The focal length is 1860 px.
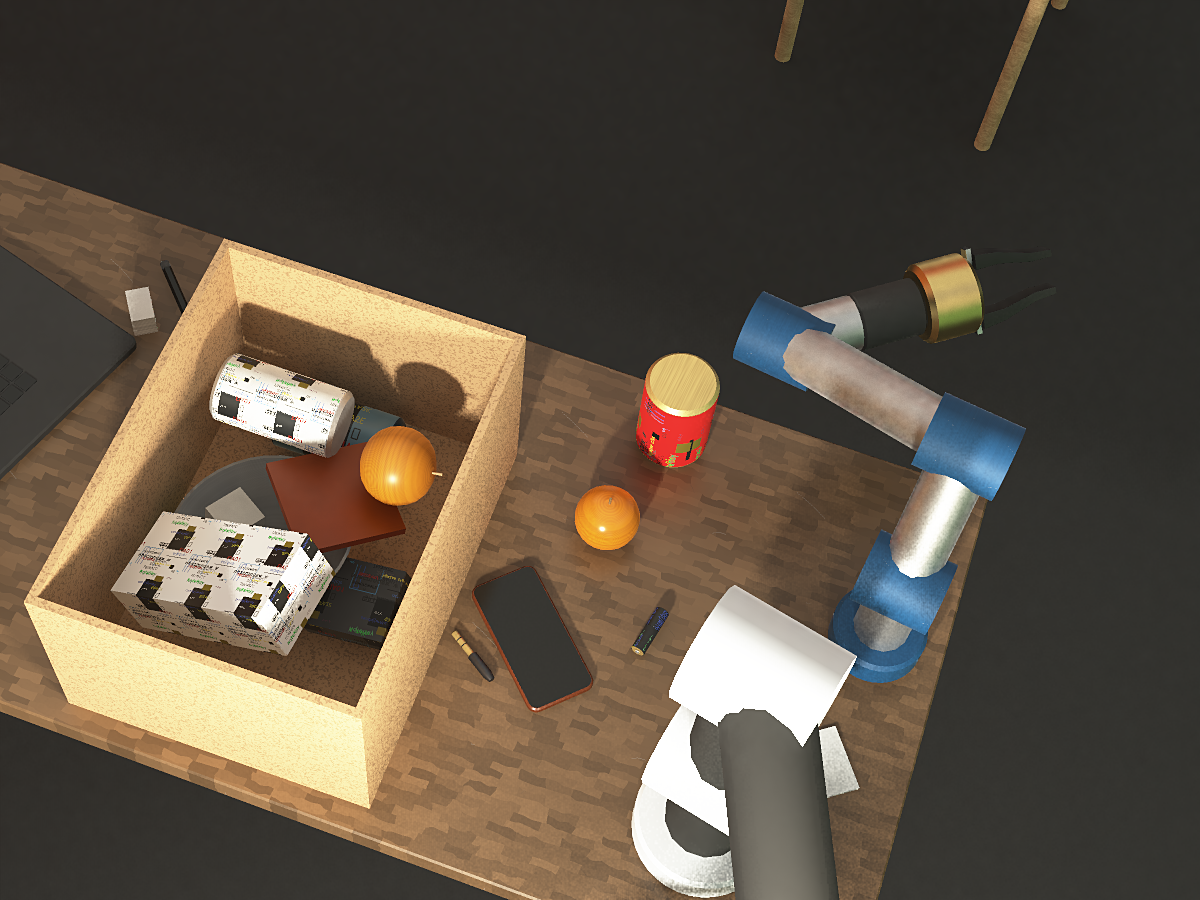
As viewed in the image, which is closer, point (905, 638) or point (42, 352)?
point (905, 638)

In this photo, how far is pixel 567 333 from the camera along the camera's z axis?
292.7 cm

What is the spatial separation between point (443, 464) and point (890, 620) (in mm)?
479

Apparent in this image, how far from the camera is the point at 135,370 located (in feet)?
6.282

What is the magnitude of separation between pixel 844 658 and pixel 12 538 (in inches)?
34.05

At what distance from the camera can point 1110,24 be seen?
3.349 meters

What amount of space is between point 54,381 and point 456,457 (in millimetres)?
415

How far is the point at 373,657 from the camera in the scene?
1.773m

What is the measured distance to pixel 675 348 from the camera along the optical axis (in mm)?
2929

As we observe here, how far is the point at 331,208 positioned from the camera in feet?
9.884

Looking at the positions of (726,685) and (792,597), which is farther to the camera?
(792,597)

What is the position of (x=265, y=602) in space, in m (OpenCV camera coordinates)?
(-0.283, 0.129, 1.570)

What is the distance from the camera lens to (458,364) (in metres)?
1.774

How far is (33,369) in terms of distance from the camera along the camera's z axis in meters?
1.892

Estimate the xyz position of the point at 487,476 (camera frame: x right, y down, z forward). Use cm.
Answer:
(-10.6, 2.5, 175.3)

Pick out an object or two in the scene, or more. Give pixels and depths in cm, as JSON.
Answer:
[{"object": "can", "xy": [677, 409], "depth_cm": 181.2}]

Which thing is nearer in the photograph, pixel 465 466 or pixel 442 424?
pixel 465 466

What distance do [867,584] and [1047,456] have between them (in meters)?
1.283
